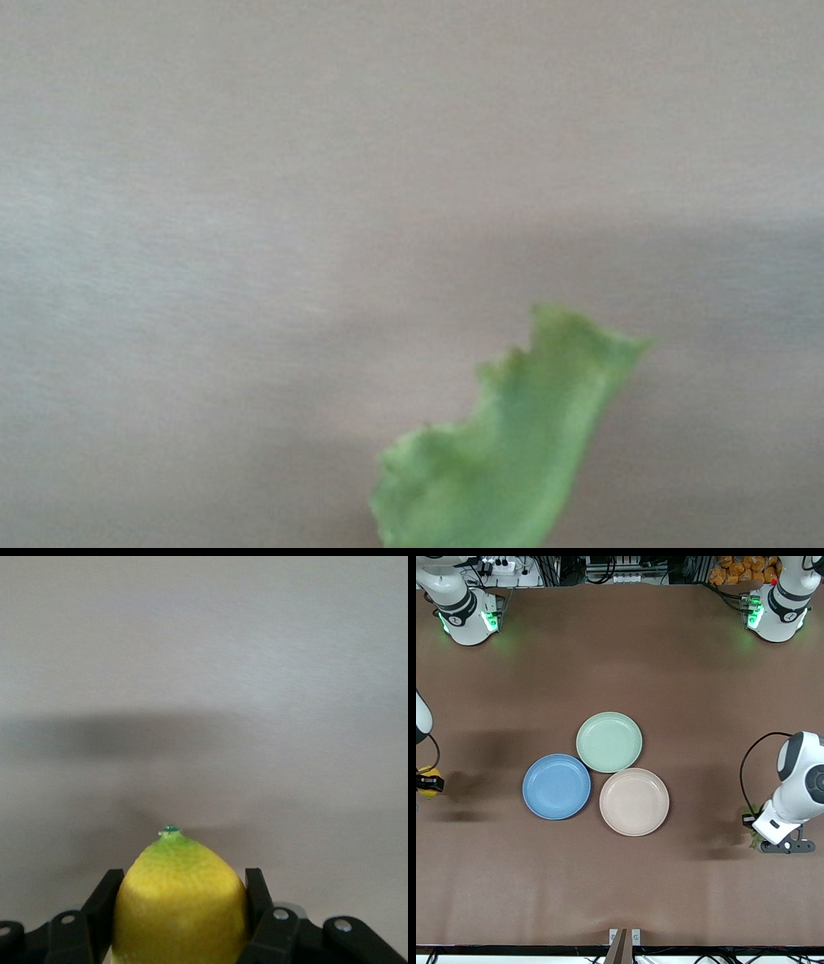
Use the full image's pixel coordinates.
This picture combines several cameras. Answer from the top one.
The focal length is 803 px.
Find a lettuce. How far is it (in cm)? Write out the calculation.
Location: (492, 486)
Opposite edges: (386, 449), (559, 513)
Apparent span = √((559 − 386)² + (513 − 449)²) = 184 px
Real span ≈ 3.1 cm
Depth = focal length × real span / apparent span = 803 × 3.1 / 184 = 13.5 cm
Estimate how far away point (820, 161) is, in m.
0.207
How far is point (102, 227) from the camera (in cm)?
20.6
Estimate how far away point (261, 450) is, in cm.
21.0
